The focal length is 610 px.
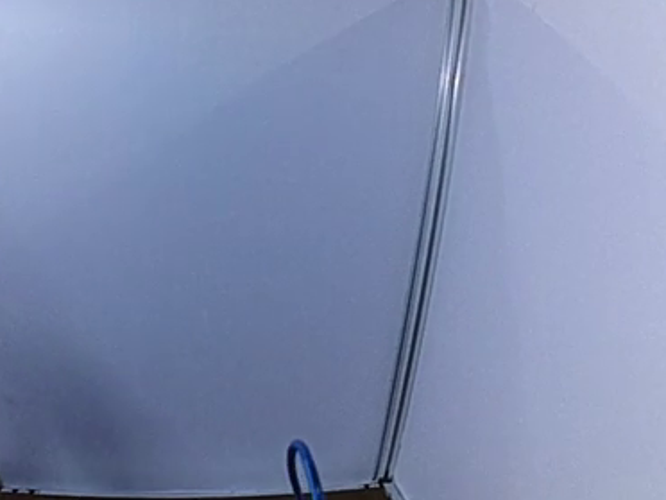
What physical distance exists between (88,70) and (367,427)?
0.774 meters

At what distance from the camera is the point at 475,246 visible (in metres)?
0.887

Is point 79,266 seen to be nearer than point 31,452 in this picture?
Yes

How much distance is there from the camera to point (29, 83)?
762 millimetres

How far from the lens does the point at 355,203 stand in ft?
3.148

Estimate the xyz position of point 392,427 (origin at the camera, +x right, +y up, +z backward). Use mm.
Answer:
(112, -329, -1095)

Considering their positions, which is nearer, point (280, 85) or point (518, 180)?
point (518, 180)

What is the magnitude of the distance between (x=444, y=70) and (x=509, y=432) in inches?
21.98

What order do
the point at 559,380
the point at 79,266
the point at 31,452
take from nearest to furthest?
1. the point at 559,380
2. the point at 79,266
3. the point at 31,452

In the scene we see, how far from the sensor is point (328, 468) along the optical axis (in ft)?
3.589

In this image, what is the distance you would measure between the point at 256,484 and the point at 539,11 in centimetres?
90.6

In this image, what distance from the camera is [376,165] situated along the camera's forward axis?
95.1 centimetres

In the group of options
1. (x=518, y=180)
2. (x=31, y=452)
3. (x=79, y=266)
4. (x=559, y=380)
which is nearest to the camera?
(x=559, y=380)

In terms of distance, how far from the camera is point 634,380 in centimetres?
56.8

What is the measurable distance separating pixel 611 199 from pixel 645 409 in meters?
0.225

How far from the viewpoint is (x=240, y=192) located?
2.948 feet

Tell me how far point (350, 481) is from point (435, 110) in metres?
0.703

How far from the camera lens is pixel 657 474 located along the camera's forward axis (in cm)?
52.1

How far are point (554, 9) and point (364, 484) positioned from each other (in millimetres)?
884

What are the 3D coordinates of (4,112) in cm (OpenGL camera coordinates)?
(-46.7, 19.2, -76.2)

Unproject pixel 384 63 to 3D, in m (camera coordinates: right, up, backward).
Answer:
(0.080, 0.285, -0.903)

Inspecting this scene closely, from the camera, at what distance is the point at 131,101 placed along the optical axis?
0.813 meters

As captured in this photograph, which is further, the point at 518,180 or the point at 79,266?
the point at 79,266
